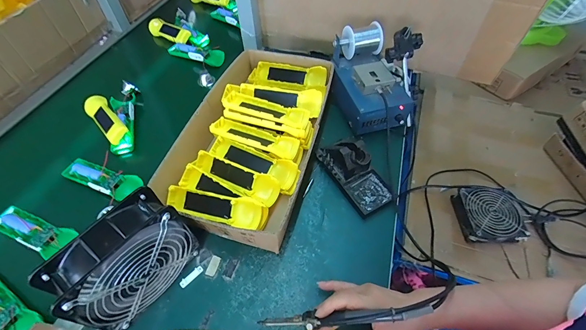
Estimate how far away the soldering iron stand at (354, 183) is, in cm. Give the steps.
Endpoints: (336, 142), (379, 209)
Real size ≈ 14.0 cm
Size in the image = sqrt((379 - 336)^2 + (209 - 142)^2) = 80 px
Focal length ≈ 290 px
Distance from the camera = focal length * real size / size in the image = 290 * 14.0 / 80 = 50.8 cm
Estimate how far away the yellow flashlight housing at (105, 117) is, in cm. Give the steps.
Endpoints: (88, 97), (121, 138)
Real size ≈ 11.2 cm
Size in the image = sqrt((121 - 88)^2 + (138 - 97)^2) = 53 px
Distance from the camera = focal length * real size / size in the image = 290 * 11.2 / 53 = 61.3 cm
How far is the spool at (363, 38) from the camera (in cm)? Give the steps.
Endpoints: (339, 44), (383, 36)
Real size ≈ 9.6 cm
Size in the image = sqrt((383 - 339)^2 + (44 - 36)^2) = 45 px
Distance from the camera = focal length * real size / size in the image = 290 * 9.6 / 45 = 61.9 cm
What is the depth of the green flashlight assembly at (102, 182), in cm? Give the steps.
Endpoints: (65, 169), (135, 190)
Real size ≈ 13.5 cm
Size in the image = sqrt((135 - 65)^2 + (190 - 169)^2) = 73 px
Distance from the camera = focal length * real size / size in the image = 290 * 13.5 / 73 = 53.6 cm
